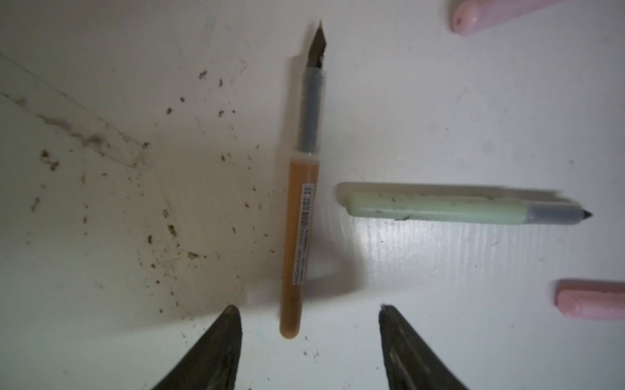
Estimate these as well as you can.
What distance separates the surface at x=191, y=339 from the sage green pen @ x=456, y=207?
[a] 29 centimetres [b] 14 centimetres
b
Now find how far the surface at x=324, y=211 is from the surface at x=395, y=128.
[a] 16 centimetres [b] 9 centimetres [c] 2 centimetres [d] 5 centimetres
d
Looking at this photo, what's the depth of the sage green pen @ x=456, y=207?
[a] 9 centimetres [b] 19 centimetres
a
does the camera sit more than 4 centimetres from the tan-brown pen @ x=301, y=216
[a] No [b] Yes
b
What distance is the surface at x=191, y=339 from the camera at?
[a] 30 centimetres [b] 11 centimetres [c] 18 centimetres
b
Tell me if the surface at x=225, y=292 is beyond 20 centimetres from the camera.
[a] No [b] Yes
a
